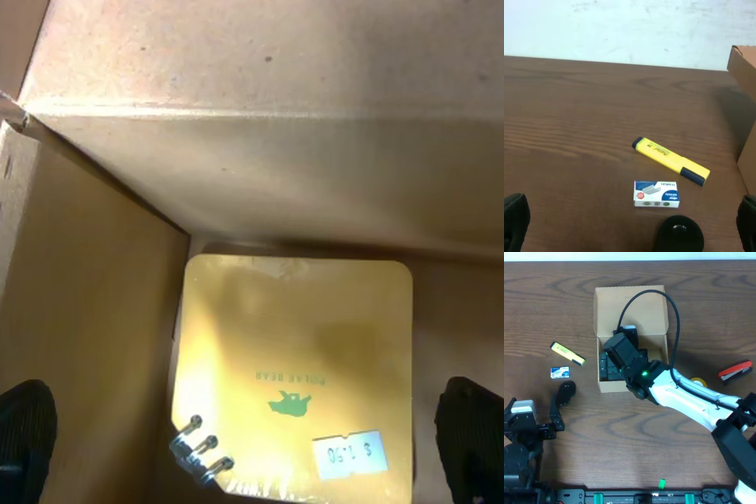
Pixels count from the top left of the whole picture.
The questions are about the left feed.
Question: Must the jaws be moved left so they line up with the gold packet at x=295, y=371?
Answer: No

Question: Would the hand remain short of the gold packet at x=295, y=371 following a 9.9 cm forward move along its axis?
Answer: No

